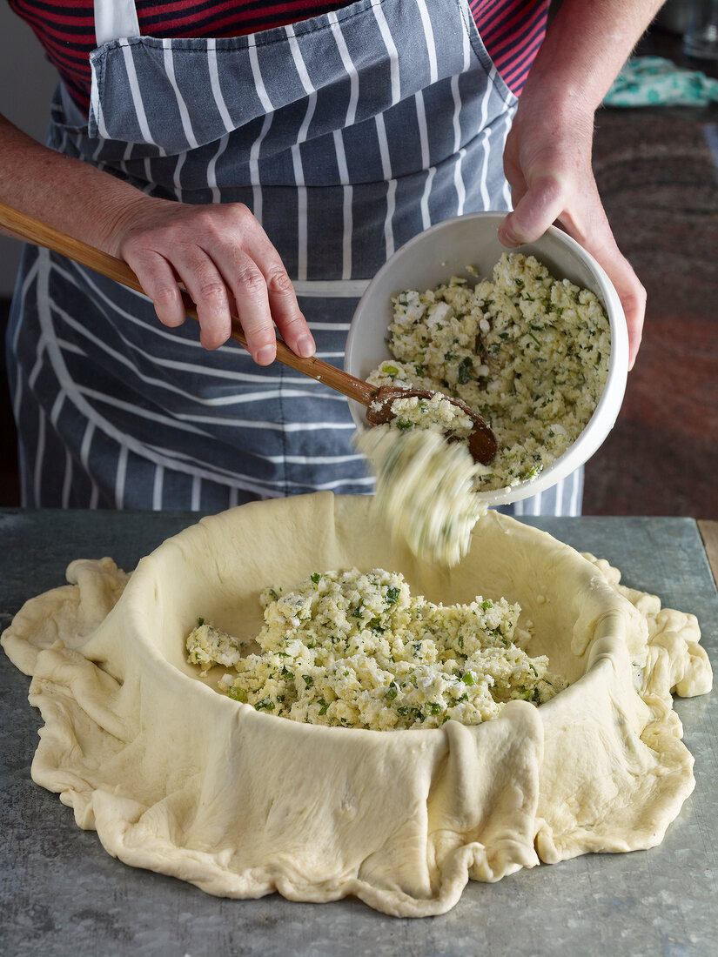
lens-to-point at (21, 562) distance	1103 mm
farther one between the point at (322, 408) and the white bowl	The point at (322, 408)
distance between the white bowl @ (486, 252) and the point at (322, 408)	232 mm
measured depth of the point at (230, 457)	1223 mm
the point at (584, 696) z-depth	890 mm
distance the point at (230, 457) to the point at (21, 562)	194 mm
